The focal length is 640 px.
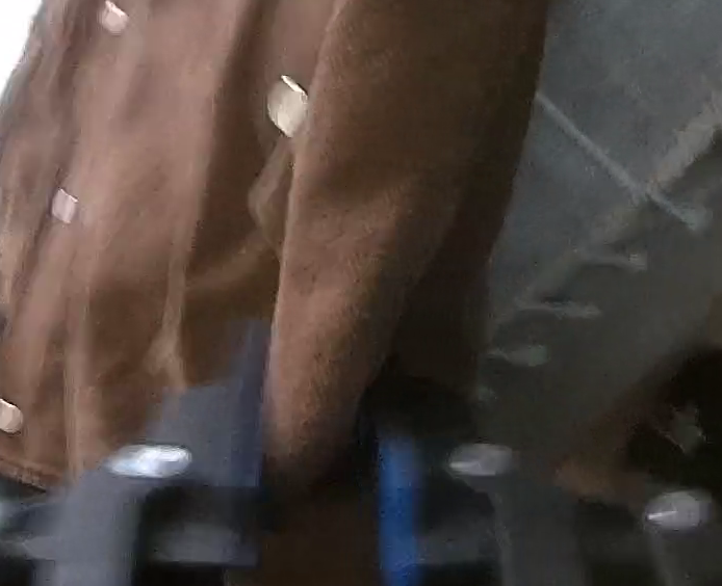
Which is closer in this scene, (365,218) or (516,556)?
(516,556)

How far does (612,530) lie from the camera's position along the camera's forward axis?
0.235 ft

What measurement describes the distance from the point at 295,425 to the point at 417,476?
21 millimetres

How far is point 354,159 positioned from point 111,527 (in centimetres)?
6.0

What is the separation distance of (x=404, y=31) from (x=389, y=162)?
0.020 m

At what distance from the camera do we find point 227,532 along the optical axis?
0.243ft

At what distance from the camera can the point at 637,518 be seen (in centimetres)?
7.3

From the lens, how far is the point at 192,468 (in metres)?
0.083

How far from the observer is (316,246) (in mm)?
94

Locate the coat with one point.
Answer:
(230, 30)

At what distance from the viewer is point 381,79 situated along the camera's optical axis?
9.0 cm

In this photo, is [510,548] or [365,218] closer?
[510,548]

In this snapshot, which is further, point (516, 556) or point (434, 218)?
point (434, 218)

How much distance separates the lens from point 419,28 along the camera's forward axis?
0.293ft

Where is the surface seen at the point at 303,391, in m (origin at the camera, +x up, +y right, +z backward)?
(-0.014, -0.008, -0.092)

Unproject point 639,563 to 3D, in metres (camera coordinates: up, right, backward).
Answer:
(-0.033, 0.033, -0.066)

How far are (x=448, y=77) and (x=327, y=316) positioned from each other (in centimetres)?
4.0

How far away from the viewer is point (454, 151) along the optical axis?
9.2cm
